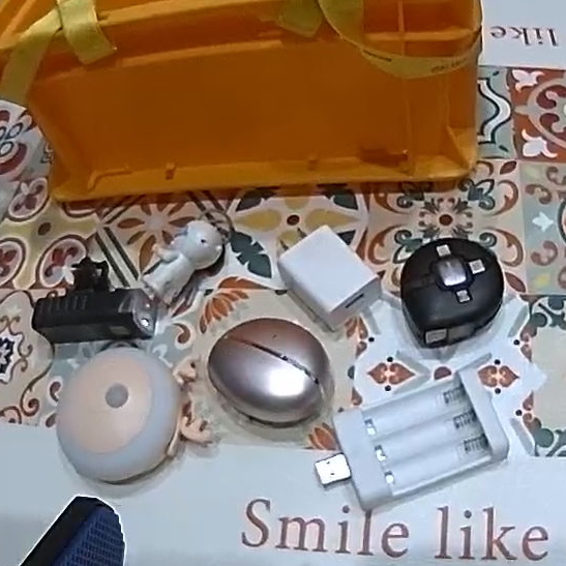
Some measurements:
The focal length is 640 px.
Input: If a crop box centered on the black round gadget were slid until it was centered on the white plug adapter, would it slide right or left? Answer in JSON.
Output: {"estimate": "left"}
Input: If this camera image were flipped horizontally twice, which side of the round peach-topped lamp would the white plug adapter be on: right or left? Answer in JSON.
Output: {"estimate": "right"}
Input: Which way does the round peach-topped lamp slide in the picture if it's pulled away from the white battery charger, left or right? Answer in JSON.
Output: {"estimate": "left"}
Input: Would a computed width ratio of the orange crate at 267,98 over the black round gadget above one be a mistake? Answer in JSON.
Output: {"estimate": "no"}
